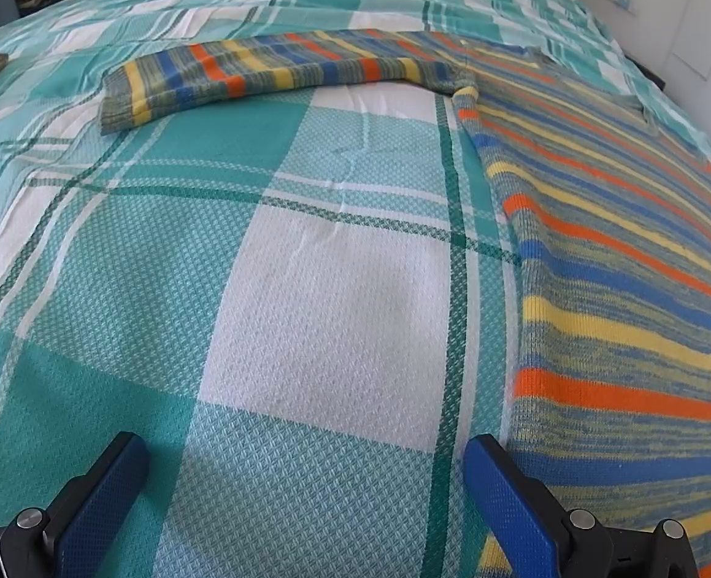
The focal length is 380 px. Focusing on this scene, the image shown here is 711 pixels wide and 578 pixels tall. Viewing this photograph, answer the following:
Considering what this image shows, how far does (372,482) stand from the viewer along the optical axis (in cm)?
9.0

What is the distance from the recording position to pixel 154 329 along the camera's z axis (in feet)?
0.344

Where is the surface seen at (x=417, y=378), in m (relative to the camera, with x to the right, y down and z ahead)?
(0.018, 0.026, 0.107)

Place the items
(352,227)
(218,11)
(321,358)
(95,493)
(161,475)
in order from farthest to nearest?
(218,11) > (352,227) > (321,358) > (161,475) > (95,493)

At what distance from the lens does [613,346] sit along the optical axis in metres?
0.120

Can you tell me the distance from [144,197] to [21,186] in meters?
0.086

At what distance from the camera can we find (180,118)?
0.579 feet

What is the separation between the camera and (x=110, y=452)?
0.239 feet

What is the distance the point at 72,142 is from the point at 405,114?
193 mm

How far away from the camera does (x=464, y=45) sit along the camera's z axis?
313mm

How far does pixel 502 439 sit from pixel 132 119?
0.738 ft

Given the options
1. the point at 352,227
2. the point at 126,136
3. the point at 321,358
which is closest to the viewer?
the point at 321,358

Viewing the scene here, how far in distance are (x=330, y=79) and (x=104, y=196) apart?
0.485 ft

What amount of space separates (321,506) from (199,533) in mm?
33

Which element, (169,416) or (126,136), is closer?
(169,416)

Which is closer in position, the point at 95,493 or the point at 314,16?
the point at 95,493

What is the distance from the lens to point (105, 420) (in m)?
0.087

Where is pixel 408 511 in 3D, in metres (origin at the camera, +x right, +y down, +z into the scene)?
(0.016, 0.058, 0.087)

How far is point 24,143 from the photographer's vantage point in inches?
6.28

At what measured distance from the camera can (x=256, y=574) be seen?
0.074 metres

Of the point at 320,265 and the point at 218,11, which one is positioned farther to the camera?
the point at 218,11

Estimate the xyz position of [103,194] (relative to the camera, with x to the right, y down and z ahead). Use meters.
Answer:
(-0.108, -0.045, 0.136)

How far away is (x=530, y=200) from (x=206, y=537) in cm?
17.4
